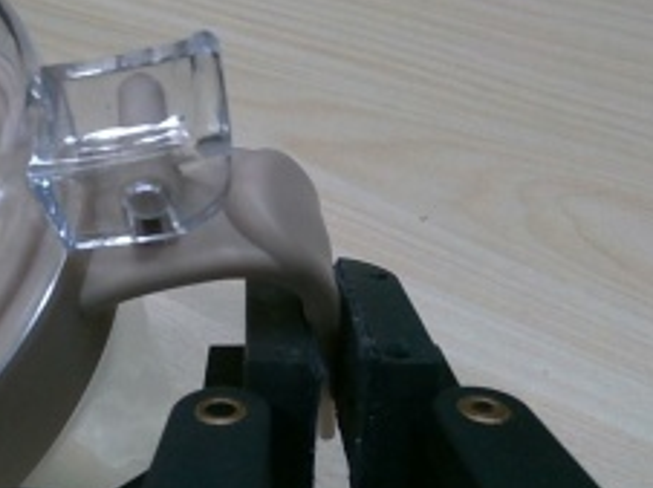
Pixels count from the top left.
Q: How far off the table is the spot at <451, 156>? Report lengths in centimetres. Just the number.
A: 0.0
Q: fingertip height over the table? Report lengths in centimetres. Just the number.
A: 5.2
